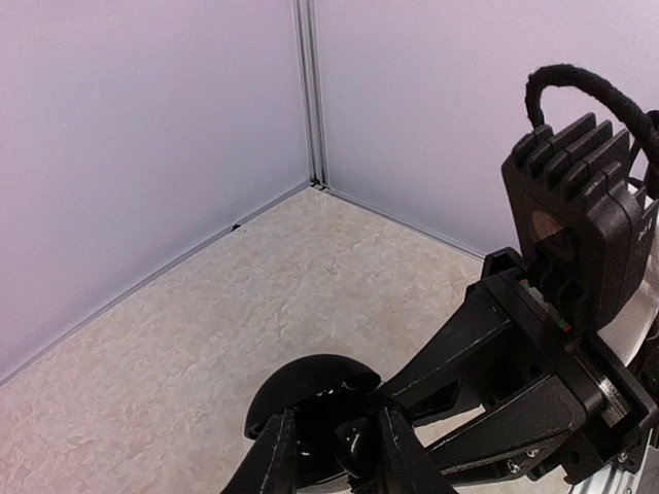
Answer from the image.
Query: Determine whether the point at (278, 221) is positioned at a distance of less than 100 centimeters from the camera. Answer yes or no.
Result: yes
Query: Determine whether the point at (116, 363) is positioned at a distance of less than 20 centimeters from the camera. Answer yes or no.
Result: no
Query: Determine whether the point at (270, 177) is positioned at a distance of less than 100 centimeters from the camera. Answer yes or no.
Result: yes
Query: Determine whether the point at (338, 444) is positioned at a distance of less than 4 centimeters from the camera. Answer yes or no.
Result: no
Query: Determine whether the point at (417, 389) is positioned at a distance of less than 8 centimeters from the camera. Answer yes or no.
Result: no
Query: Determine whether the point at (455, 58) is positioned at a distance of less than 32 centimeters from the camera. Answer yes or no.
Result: no
